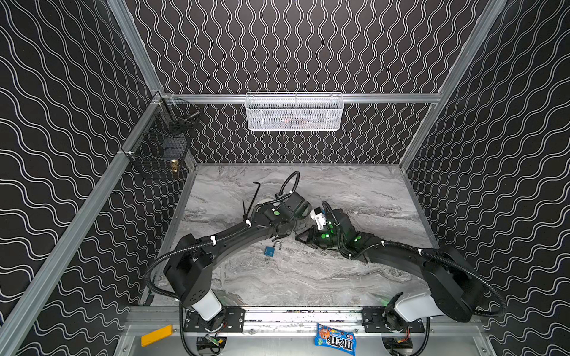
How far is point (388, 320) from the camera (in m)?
0.681
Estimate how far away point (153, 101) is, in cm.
90.2
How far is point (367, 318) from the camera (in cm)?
75.5
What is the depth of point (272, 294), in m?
0.816
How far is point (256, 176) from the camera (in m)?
1.178
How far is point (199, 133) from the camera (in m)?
1.107
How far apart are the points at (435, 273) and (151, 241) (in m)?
0.964
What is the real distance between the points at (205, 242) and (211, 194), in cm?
66.1
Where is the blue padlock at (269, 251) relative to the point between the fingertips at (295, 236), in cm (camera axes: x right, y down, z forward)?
-10.5, 7.7, 8.3
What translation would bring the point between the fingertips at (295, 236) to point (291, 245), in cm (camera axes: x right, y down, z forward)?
-1.5, 6.0, 10.3
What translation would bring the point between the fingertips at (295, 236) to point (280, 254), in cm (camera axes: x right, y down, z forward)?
-5.9, 9.3, 8.3
